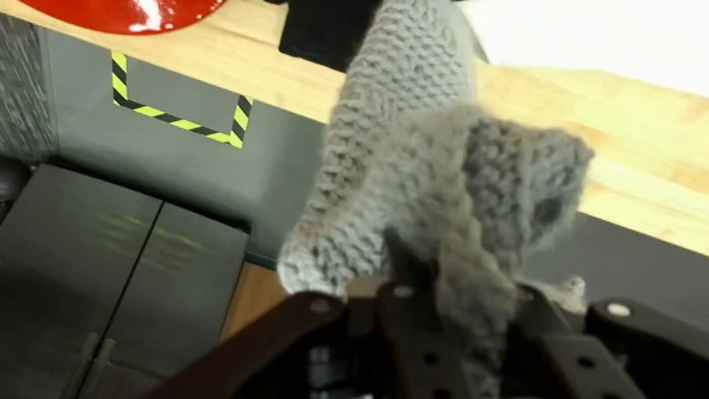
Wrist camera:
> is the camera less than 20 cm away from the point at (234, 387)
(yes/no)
Yes
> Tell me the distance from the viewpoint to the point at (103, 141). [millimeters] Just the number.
2125
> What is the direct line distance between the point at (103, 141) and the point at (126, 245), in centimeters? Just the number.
40.6
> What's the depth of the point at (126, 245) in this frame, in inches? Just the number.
84.9
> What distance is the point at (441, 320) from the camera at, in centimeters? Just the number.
11.6
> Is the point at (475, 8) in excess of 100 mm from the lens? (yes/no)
Yes
